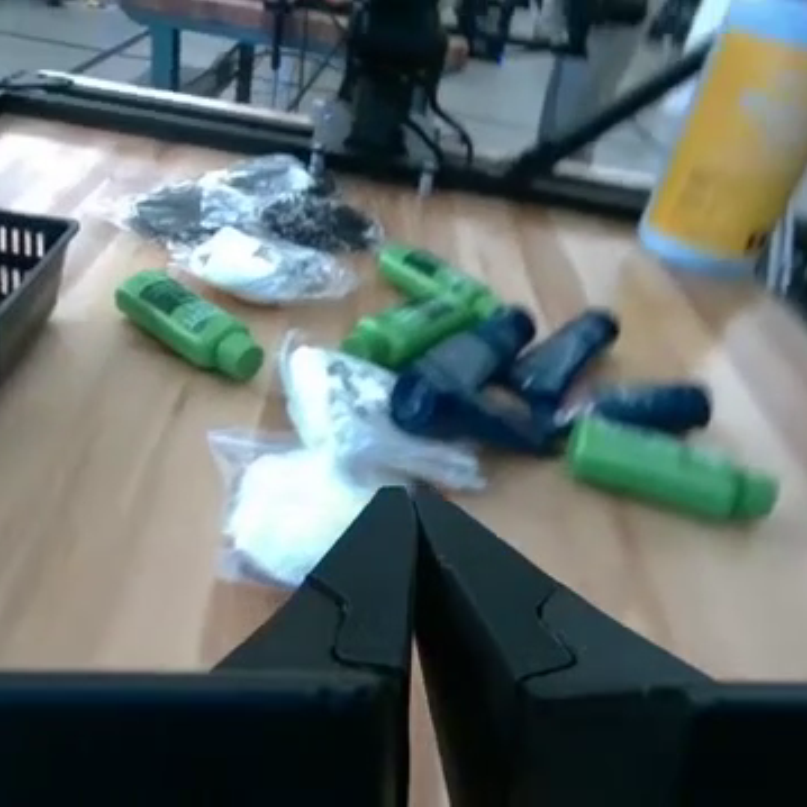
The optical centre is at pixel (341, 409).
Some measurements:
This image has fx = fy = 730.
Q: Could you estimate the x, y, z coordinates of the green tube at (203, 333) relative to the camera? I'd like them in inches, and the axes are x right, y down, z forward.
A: (-2.9, -1.6, 15.8)
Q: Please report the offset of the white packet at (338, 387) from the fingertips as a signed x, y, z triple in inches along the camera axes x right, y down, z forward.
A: (-0.4, -1.1, 9.6)
